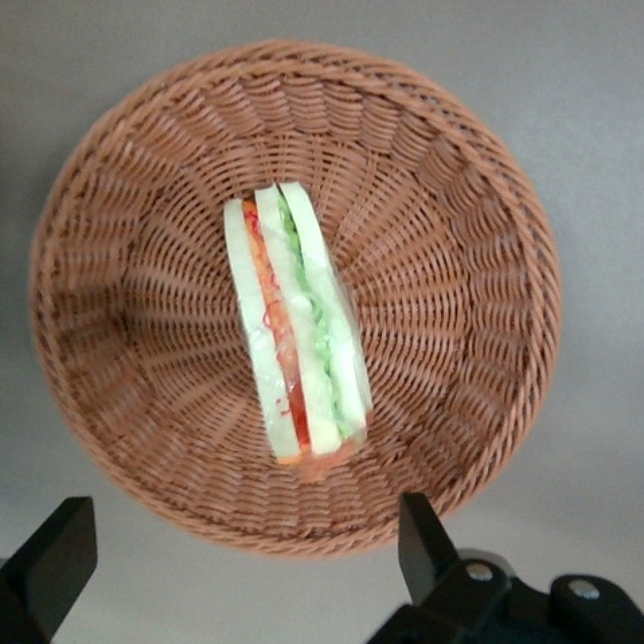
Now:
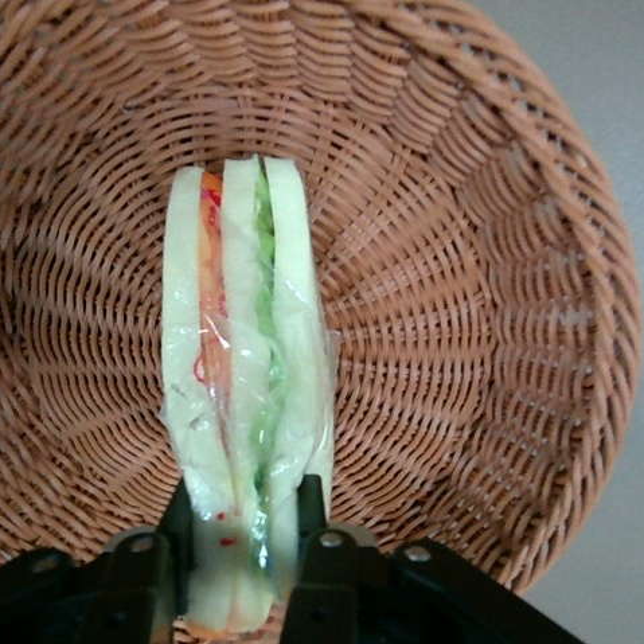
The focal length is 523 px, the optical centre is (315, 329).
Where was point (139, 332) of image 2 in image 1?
[217, 319]
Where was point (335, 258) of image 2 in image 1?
[342, 237]
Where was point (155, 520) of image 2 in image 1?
[251, 458]
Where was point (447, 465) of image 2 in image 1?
[454, 371]
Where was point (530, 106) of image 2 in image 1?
[443, 112]
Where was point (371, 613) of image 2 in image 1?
on the gripper
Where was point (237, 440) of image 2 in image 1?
[302, 353]
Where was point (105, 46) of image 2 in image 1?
[167, 132]
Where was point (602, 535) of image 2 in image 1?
[585, 403]
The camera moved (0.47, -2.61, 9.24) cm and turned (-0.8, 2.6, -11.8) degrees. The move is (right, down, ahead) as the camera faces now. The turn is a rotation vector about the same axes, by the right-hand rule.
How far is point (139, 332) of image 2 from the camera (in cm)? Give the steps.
Match in image 1: (217, 319)
Lens distortion: small
Corrected for the turn = (217, 319) rotated by (0.8, -2.6, 11.8) degrees = (197, 289)
Shift in x = 197 − 139 = 58 px
Pixels from centre = 197 − 315 = -118 px
Depth = (focal length × move right − pixels from centre × move ahead) / shift = (523 × 0.47 − (-118) × 9.24) / 58 = (245.81 − (-1090.32)) / 58 = 1336.13 / 58 = 23.0 cm
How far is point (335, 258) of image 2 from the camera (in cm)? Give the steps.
Match in image 1: (342, 237)
Lens distortion: small
Corrected for the turn = (342, 237) rotated by (0.8, -2.6, 11.8) degrees = (337, 235)
Shift in y = 235 − 258 = -23 px
Pixels from centre = 235 − 329 = -94 px
Depth = (focal length × move down − pixels from centre × move ahead) / shift = (523 × (-2.61) − (-94) × 9.24) / (-23) = (-1365.03 − (-868.56)) / (-23) = -496.47 / (-23) = 21.6 cm
